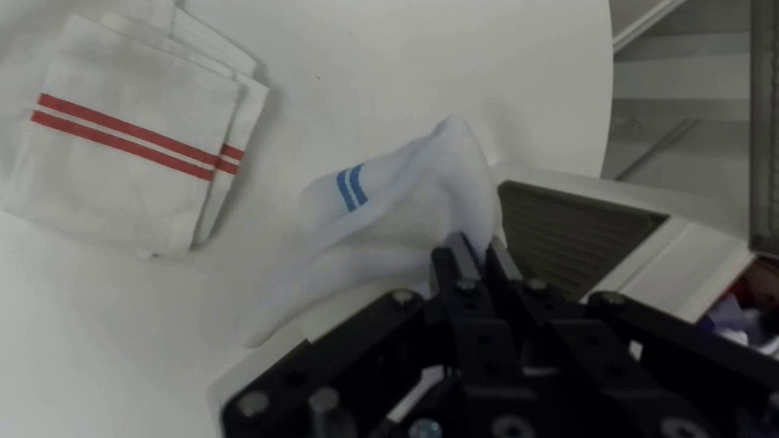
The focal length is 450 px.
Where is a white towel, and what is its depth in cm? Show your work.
Position in the image: (112, 175)
Edges: (89, 241), (158, 49)
Size in the image = √((158 - 89)² + (241 - 49)²) = 204 px
Physical size ≈ 16.7 cm
Distance = focal length × physical size / size in the image = 450 × 16.7 / 204 = 36.8 cm
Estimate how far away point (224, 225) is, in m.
0.454
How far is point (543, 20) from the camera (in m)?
0.559
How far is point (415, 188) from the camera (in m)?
0.167
